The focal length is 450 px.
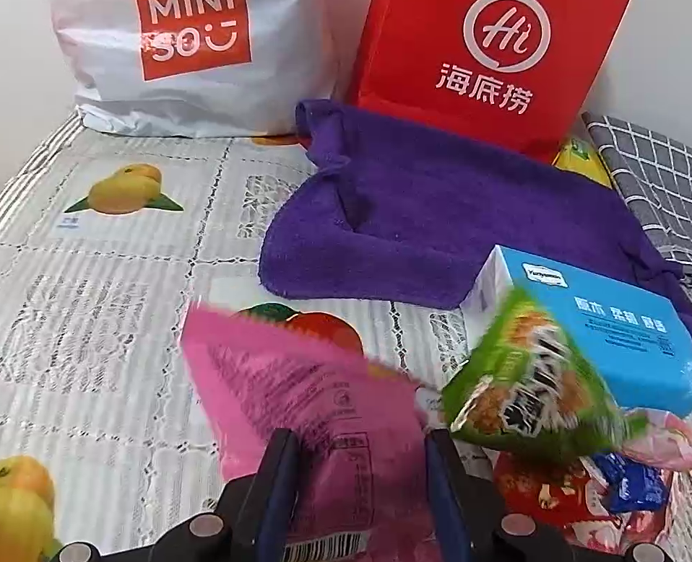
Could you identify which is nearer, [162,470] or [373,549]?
[373,549]

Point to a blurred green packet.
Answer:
(534,384)

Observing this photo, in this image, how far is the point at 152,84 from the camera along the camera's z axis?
317mm

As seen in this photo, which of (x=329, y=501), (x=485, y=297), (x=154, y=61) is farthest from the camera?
(x=154, y=61)

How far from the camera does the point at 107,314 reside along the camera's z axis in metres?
0.217

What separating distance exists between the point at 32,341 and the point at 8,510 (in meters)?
0.093

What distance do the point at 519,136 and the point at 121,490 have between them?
17.73 inches

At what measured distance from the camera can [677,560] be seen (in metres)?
0.168

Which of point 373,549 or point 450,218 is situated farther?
point 450,218

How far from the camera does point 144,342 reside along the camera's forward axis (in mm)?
210

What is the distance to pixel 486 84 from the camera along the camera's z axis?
38.3 centimetres

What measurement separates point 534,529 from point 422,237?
0.879 ft

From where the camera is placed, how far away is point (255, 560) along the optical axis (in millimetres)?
65

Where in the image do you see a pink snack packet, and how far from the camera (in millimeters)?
(310,398), 117 millimeters

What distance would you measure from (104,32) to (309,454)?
367 millimetres

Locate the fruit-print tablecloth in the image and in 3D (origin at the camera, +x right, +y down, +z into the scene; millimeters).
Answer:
[79, 333], at (-141, 24, 204)

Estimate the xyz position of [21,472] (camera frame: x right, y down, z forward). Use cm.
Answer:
(-14.5, 7.9, 14.4)

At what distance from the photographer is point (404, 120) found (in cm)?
40.5

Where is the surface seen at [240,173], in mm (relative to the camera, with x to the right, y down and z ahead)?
(-83, -86, 337)

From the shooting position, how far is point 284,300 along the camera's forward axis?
0.250 m
